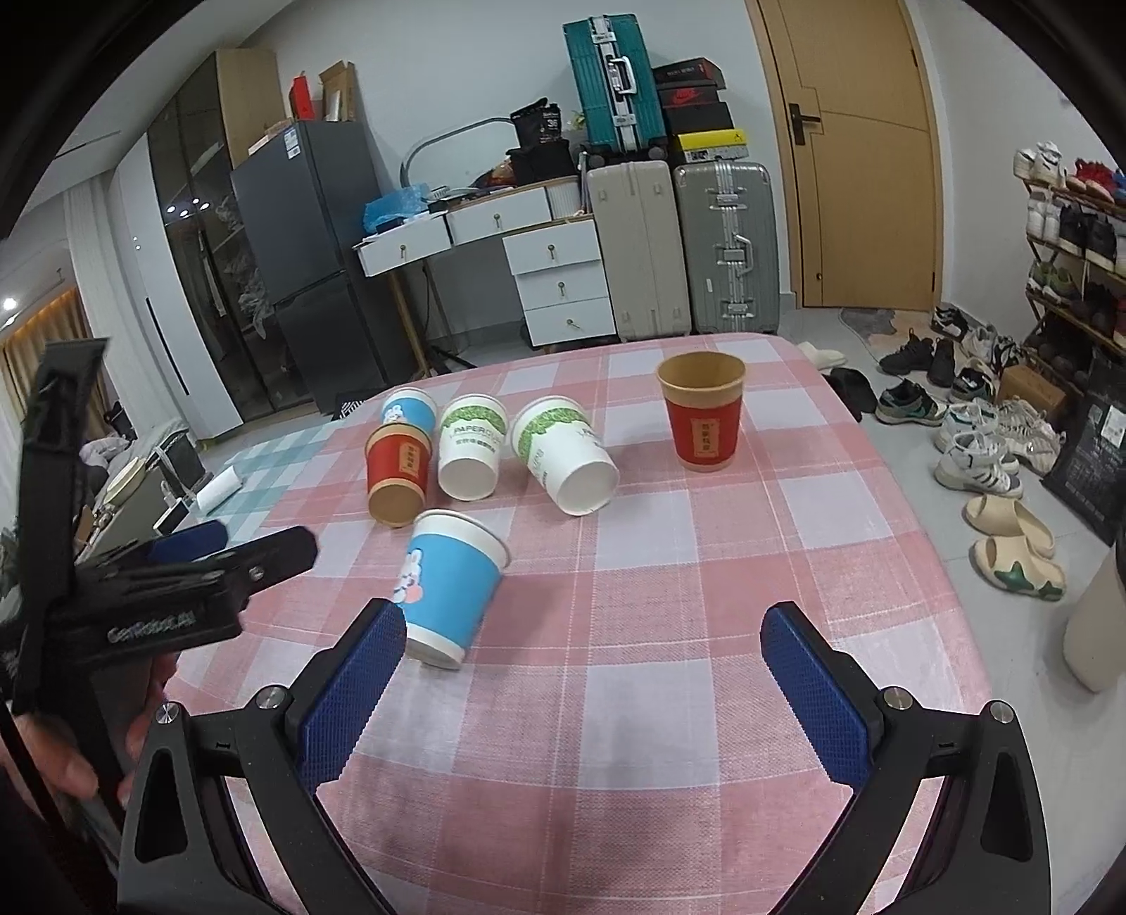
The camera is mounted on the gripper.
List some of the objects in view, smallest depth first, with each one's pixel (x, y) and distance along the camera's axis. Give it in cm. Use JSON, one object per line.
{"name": "blue paper cup", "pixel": [453, 567], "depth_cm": 25.0}
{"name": "red brown paper cup", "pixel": [702, 390], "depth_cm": 30.4}
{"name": "green white paper cup", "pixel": [554, 436], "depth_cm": 33.6}
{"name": "red brown paper cup", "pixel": [397, 455], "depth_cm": 37.6}
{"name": "green white paper cup", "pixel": [473, 428], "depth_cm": 38.3}
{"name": "blue paper cup", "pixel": [412, 406], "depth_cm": 45.5}
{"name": "dark gray refrigerator", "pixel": [302, 196], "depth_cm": 124.4}
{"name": "silver suitcase", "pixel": [728, 218], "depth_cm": 129.3}
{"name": "silver suitcase", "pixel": [633, 205], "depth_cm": 132.1}
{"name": "white drawer cabinet", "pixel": [501, 214], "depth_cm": 138.0}
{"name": "white drawer cabinet", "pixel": [414, 241], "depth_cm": 142.1}
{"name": "white drawer cabinet", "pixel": [552, 246], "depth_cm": 145.3}
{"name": "blue plastic bag", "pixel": [407, 203], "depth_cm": 152.6}
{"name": "white drawer cabinet", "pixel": [585, 281], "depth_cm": 154.9}
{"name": "white drawer cabinet", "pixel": [571, 322], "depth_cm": 167.0}

